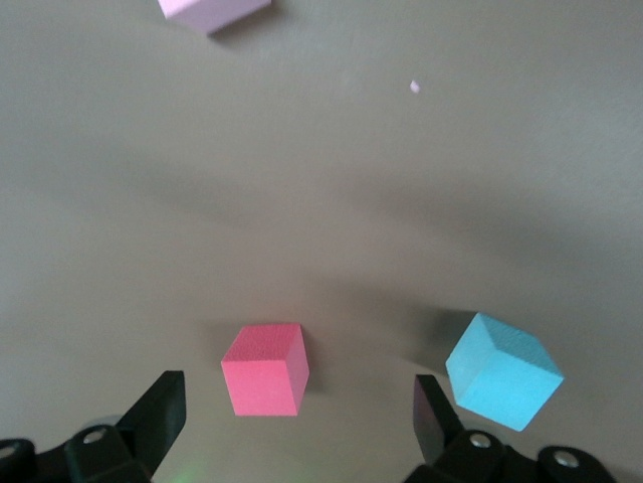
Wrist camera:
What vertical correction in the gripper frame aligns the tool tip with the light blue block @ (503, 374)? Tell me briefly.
Shift 2.0 in down.
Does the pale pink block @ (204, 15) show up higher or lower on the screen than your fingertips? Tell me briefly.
The pale pink block @ (204, 15) is higher in the frame.
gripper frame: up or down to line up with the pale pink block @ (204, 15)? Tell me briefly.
Move up.
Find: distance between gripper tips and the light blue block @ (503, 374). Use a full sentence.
The Euclidean distance from the gripper fingertips to the light blue block @ (503, 374) is 8.3 in.
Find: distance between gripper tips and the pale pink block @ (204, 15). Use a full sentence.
The Euclidean distance from the gripper fingertips to the pale pink block @ (204, 15) is 10.2 in.
